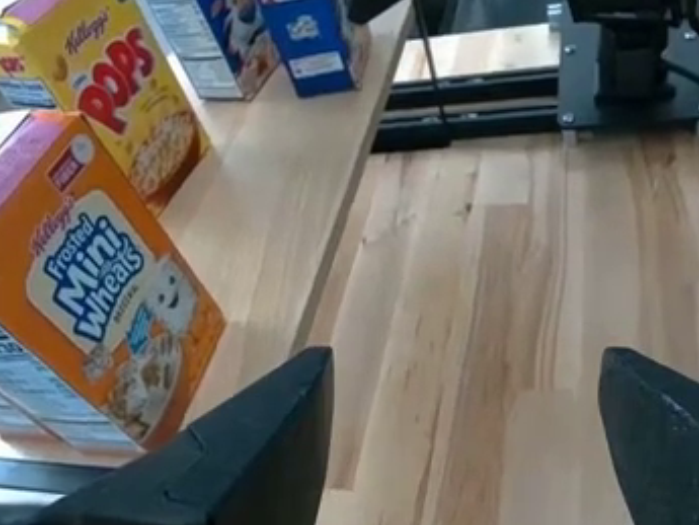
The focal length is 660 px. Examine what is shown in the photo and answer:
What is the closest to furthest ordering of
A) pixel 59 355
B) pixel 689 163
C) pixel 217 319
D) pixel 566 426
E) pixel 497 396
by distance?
pixel 59 355 → pixel 217 319 → pixel 566 426 → pixel 497 396 → pixel 689 163

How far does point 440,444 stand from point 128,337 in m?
0.219

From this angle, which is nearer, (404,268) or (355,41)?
(355,41)

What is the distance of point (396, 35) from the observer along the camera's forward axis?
0.458 metres

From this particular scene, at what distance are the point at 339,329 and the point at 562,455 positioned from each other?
0.187 metres

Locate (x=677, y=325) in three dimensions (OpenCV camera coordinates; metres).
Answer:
(0.212, 0.041, 0.404)

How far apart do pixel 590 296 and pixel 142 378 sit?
0.303m

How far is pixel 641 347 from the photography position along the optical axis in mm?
401

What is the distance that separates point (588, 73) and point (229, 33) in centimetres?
32.0

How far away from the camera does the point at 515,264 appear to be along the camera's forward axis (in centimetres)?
48.0

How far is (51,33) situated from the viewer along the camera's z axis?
0.322 meters

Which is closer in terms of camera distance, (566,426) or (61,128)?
(61,128)

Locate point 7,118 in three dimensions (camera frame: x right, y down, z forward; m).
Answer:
(-0.117, -0.049, 0.237)

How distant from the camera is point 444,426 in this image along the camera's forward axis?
41.0 cm

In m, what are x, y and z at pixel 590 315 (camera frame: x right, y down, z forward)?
(0.163, 0.036, 0.429)

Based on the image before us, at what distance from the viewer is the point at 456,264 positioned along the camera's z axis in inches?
19.62

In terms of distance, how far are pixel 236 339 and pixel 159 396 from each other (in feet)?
0.157

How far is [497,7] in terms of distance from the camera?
209.6 cm

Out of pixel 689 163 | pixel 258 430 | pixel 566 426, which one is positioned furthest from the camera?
pixel 689 163

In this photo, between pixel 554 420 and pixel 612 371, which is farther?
pixel 554 420

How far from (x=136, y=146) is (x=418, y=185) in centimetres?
26.7

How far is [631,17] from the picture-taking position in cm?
47.1

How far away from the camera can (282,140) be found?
0.409 meters
